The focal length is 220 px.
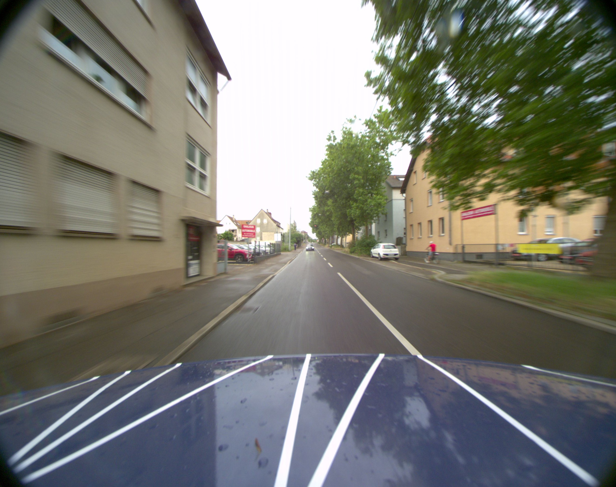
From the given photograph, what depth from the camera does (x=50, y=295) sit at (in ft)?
12.0

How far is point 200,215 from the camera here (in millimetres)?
8674

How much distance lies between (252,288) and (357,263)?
10.8 metres

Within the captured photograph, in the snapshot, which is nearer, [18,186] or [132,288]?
[18,186]

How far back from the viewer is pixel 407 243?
85.6ft

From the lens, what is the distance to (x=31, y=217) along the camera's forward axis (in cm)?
342

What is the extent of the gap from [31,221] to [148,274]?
8.88ft

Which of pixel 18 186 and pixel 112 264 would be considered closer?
pixel 18 186

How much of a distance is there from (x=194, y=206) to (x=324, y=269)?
26.8ft

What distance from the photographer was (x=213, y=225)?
9.69 meters

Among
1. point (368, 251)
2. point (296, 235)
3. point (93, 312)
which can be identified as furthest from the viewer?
point (296, 235)

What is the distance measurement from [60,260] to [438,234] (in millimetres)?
22712

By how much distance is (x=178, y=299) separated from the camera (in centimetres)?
631

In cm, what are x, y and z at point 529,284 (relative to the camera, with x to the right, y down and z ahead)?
(620, 110, 609)

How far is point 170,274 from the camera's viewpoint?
674 centimetres

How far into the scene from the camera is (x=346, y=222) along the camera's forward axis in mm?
32999

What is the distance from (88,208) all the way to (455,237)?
21.0 meters

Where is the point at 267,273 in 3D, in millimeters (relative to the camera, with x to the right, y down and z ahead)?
(-2393, 1585, 12518)

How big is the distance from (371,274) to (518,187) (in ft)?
21.5

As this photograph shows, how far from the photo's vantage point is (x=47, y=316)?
3.64 m

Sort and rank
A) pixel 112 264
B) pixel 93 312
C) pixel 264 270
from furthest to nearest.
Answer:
pixel 264 270
pixel 112 264
pixel 93 312

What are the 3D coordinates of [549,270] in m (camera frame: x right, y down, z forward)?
(11.95, 1.24, 10.74)

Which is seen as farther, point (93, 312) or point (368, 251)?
point (368, 251)
